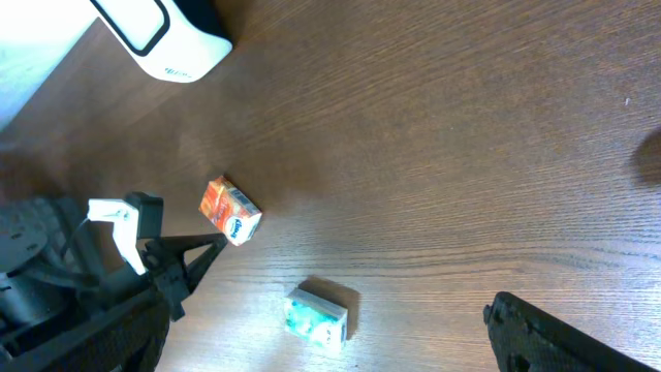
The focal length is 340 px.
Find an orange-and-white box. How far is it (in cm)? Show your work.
Pixel: (230, 211)
Endpoints: (207, 188), (252, 233)
Size in pixels = √((252 - 207)² + (233 - 188)²) = 64 px
Real size ≈ 8.0 cm
Depth = focal length · real size / size in pixels = 340 · 8.0 / 64 = 42.5 cm
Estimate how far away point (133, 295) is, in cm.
32.7
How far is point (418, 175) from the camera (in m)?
0.296
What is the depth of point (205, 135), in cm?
42.3
